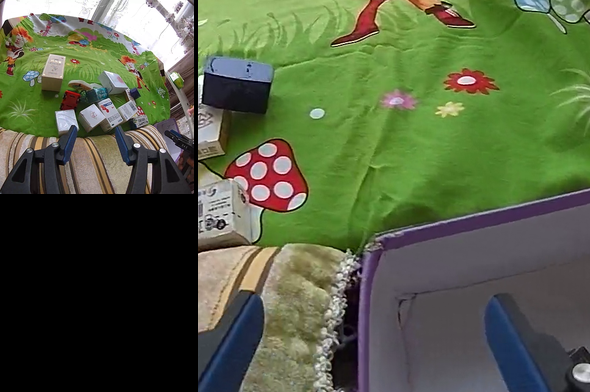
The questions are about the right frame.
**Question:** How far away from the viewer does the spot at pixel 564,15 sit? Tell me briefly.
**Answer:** Approximately 26.6 centimeters.

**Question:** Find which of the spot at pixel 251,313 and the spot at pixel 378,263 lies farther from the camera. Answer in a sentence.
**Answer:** That would be the spot at pixel 378,263.

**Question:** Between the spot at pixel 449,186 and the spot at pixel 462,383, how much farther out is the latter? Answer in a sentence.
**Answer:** The spot at pixel 462,383 is farther by 3.8 centimeters.

